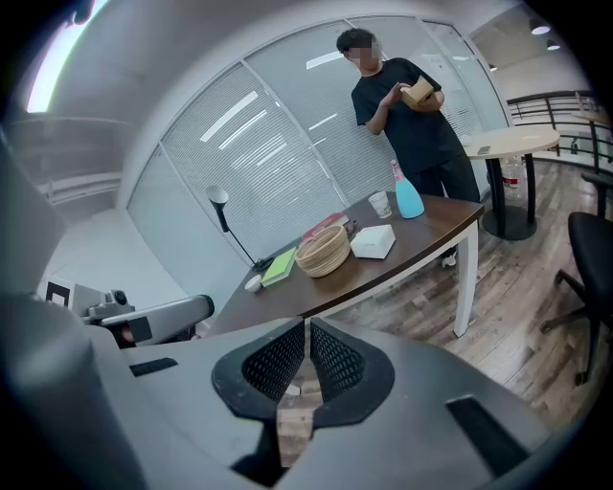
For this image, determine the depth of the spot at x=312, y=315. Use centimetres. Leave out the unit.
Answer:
34.7
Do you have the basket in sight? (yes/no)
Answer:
Yes
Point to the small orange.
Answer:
No small orange in this image
